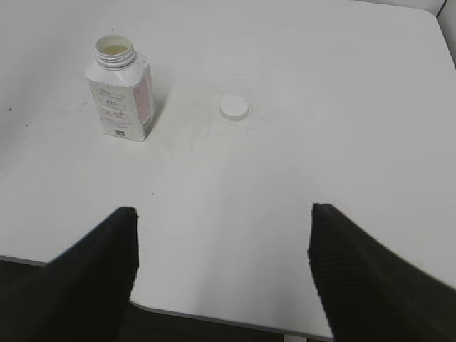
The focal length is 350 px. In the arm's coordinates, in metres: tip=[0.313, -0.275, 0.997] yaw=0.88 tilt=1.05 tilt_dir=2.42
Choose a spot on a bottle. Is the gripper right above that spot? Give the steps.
Bottle: pixel (119, 78)
Spot straight below the gripper: (209, 340)
Gap right in the picture ~ -0.096 m
Gap up in the picture ~ 0.226 m
Picture right, in the arm's axes = (cos(yaw), sin(yaw)) = (cos(0.88), sin(0.88)) = (0.637, 0.771)
Picture up, in the arm's axes = (-sin(yaw), cos(yaw)) = (-0.771, 0.637)
Move = gap right * picture right + gap up * picture up = -0.096 * (0.637, 0.771) + 0.226 * (-0.771, 0.637) = (-0.235, 0.070) m
Target = tip + move = (0.313, -0.275) + (-0.235, 0.070) = (0.078, -0.205) m
Length of the move = sqrt((-0.235)**2 + 0.070**2) = 0.245 m
Lined up (within 0.02 m)? 0.245 >= 0.02, so no
